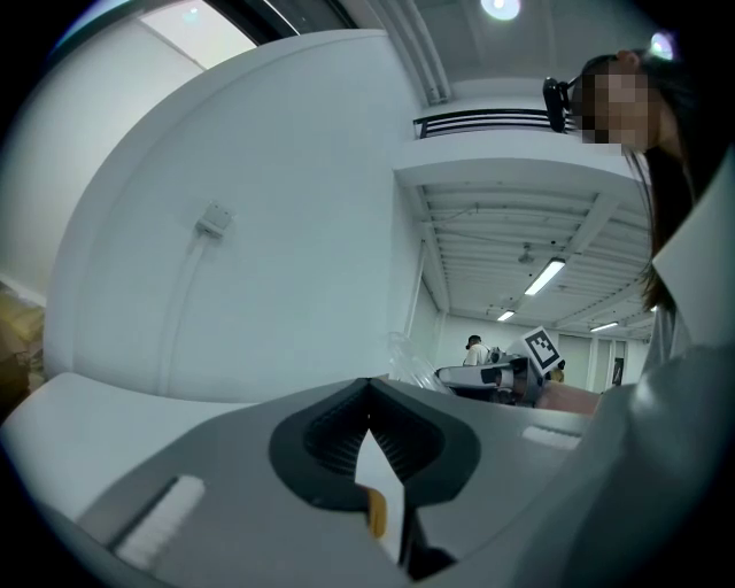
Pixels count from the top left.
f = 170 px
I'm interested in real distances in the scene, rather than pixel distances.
Query: Any idea how far the spot at pixel <456, 340> is from the spot at pixel <402, 244>? Tell me briefly.
Result: Somewhere around 460 centimetres.
Query: Checking: how far is the spot at pixel <442, 250> from my camera right now? Tell me briefly.
Result: Close to 272 centimetres.
Query: What is the depth value of the spot at pixel <454, 203>? Tell me briefly.
Result: 176 centimetres, roughly.
Query: Depth of the spot at pixel <428, 200> from the viewer? Tell me briefly.
Result: 183 centimetres, roughly.
Query: What's the 3D distance the spot at pixel <428, 200> to the spot at pixel <442, 250>? Tell me briefly.
Result: Roughly 111 centimetres in a straight line.
Query: Distance of the spot at pixel <347, 237> from the lens? Tell me briefly.
Result: Somewhere near 92 centimetres.
Query: Please identify which of the spot at pixel <456, 340> and the spot at pixel <402, 244> is nearest the camera. Answer in a sentence.
Result: The spot at pixel <402, 244> sits closer.
